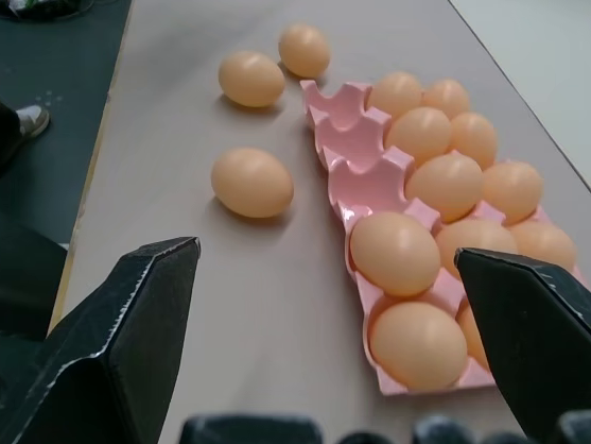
From the viewpoint of this photo, point <490, 142> is 286mm away.
Out of point <6, 301> and point <566, 299>, the one further from the camera is point <6, 301>.
The z-distance from the camera to point <513, 186> is 255mm.
For point <326, 194> versus point <218, 194>, the deeper object is point <326, 194>.
The camera sees point <113, 211> at a depth of 236mm.
